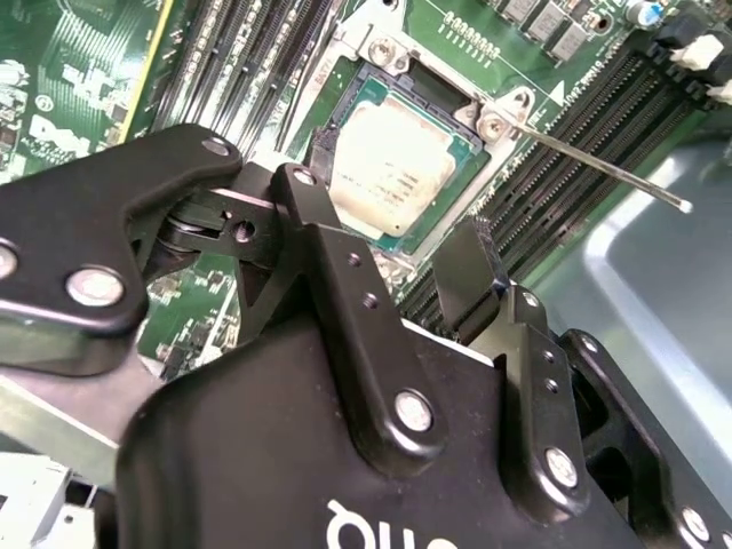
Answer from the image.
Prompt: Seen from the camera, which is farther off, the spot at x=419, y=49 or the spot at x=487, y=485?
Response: the spot at x=419, y=49

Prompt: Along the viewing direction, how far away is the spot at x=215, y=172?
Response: 9.9 centimeters

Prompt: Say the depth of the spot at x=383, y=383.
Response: 6.7 centimeters

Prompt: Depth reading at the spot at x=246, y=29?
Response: 14.1 centimeters

